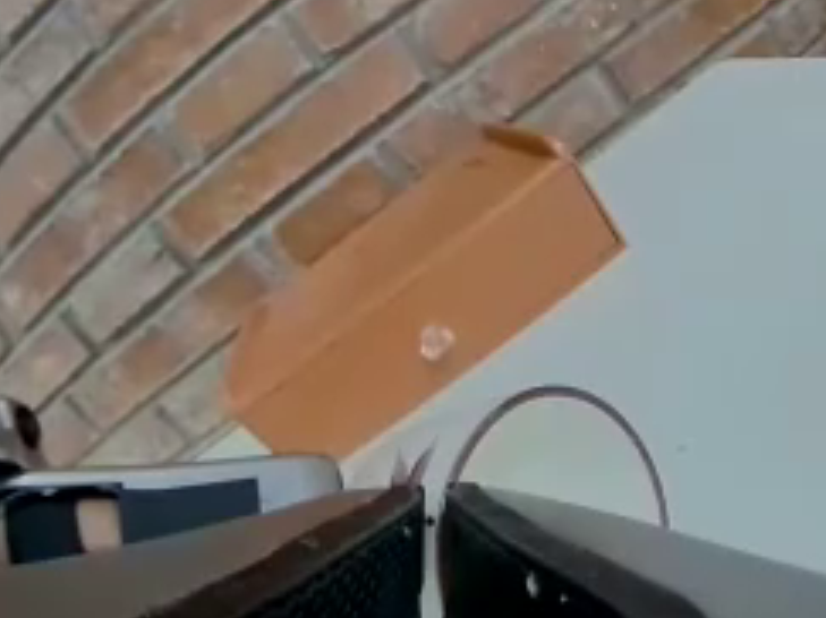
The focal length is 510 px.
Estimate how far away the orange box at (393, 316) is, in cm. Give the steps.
Real size ≈ 24.0 cm
Opposite edges: (250, 432), (578, 167)
Size in the image = √((578 - 250)² + (432 - 167)²) = 422 px
Depth = focal length · real size / size in the image = 510 · 24.0 / 422 = 29.0 cm
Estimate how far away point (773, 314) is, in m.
0.187
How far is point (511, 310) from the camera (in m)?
0.286
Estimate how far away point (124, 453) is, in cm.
43.0
